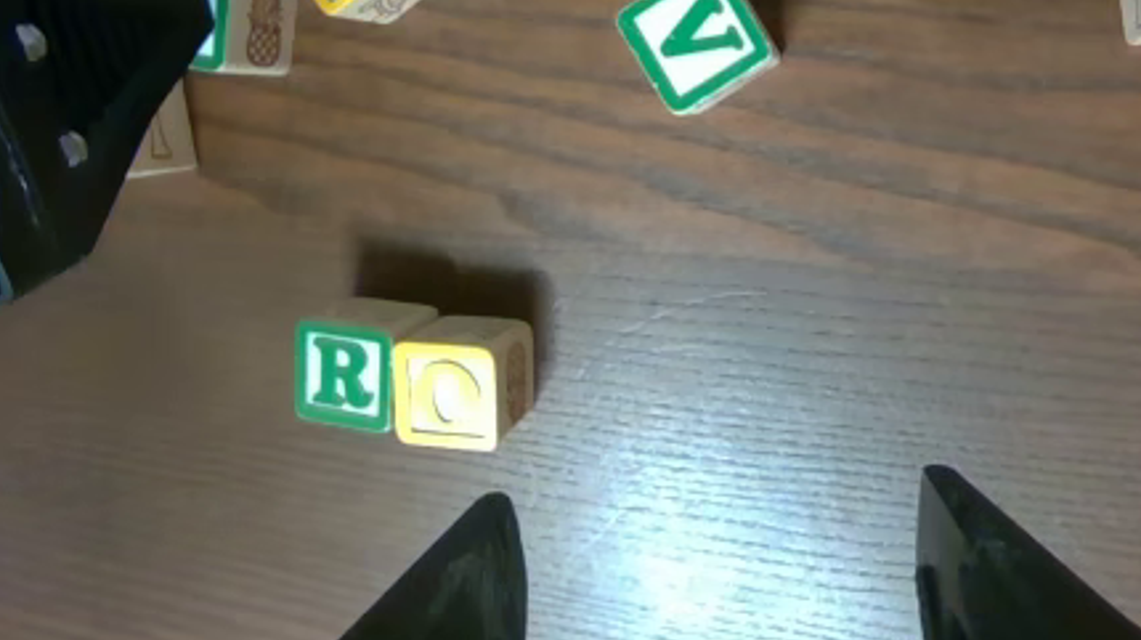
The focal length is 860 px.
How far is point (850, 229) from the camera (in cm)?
24.2
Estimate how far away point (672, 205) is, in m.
0.250
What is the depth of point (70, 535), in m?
0.308
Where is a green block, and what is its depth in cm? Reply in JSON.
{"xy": [693, 30], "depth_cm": 21.1}
